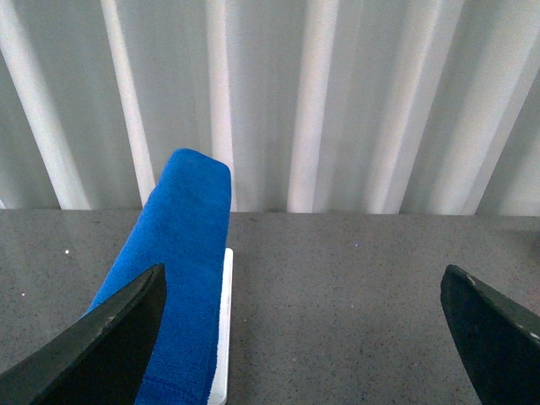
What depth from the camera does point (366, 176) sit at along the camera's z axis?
2.138 ft

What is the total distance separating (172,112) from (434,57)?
0.427m

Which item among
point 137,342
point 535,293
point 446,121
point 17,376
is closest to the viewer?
point 17,376

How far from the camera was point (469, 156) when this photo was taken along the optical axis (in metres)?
0.603

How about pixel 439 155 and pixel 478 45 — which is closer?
pixel 478 45

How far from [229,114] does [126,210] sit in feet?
0.926

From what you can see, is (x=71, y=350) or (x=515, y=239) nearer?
(x=71, y=350)

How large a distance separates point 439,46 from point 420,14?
0.056 metres

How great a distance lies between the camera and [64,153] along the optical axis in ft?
1.893

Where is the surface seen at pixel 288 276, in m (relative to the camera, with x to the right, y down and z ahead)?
(0.029, 0.104, 0.509)

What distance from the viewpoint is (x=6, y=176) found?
2.042 ft

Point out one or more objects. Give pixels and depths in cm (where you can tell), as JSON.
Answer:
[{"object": "table", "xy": [372, 254], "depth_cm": 56.4}, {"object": "white stand", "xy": [224, 338]}]

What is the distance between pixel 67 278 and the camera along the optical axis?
1.599 ft

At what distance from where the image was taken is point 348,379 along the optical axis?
373mm

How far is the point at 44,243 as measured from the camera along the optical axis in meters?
0.554

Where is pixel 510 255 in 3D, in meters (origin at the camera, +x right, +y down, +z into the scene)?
(0.420, 0.083, 0.581)

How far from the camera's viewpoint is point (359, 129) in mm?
600

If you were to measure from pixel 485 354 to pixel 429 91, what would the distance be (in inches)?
21.75
